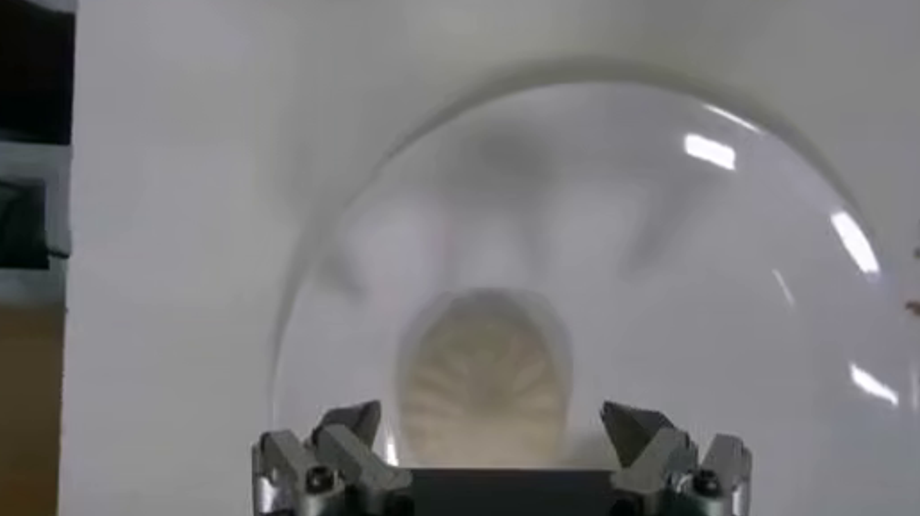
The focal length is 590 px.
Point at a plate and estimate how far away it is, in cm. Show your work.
Location: (674, 284)
Opposite edges: (349, 210), (918, 419)
Apparent size = sqrt((918 - 349)**2 + (419 - 210)**2) = 606 px
Actual size ~ 30.8 cm
Depth = focal length * actual size / apparent size = 590 * 30.8 / 606 = 30.0 cm
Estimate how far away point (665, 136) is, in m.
0.289
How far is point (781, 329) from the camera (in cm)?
30.4
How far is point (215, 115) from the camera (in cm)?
29.1
